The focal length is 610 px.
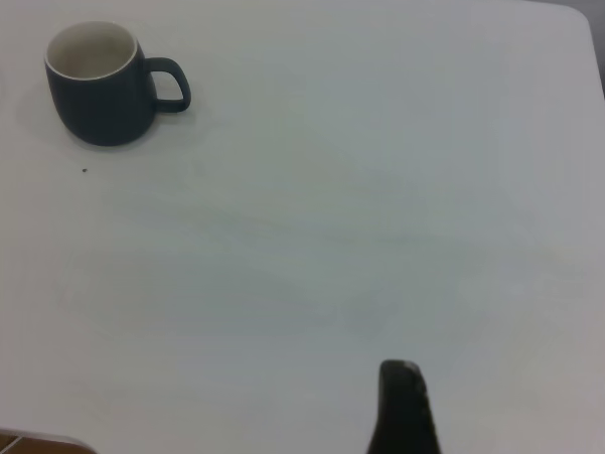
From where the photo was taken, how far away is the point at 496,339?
51.3 cm

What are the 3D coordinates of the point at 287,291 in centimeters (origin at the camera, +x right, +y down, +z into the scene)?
(-1.3, 5.6, 53.0)

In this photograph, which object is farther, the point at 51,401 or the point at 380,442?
the point at 51,401

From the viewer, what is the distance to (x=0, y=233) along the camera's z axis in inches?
21.72

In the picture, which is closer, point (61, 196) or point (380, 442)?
point (380, 442)

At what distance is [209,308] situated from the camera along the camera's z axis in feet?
1.703

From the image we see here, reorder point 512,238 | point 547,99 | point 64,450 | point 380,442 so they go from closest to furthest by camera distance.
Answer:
1. point 380,442
2. point 64,450
3. point 512,238
4. point 547,99

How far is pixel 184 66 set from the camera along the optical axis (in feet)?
2.202

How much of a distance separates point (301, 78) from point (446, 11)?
0.206 m

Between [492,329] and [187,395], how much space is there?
25.7 cm

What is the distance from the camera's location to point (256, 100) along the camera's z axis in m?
0.649

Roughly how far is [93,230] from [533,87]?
48.0 centimetres

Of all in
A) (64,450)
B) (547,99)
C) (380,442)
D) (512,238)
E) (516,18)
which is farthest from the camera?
(516,18)

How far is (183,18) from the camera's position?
0.712 metres

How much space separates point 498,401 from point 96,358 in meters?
0.322

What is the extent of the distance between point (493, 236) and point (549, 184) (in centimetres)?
8.7

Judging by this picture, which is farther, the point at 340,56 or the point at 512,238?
the point at 340,56

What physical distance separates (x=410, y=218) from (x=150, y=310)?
249 millimetres

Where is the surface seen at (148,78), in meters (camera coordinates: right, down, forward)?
(-0.145, -0.140, 0.581)

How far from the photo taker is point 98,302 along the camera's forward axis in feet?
1.702

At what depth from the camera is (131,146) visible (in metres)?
0.609

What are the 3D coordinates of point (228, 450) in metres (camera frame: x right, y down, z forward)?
(-0.056, 0.167, 0.458)

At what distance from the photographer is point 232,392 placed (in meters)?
0.482
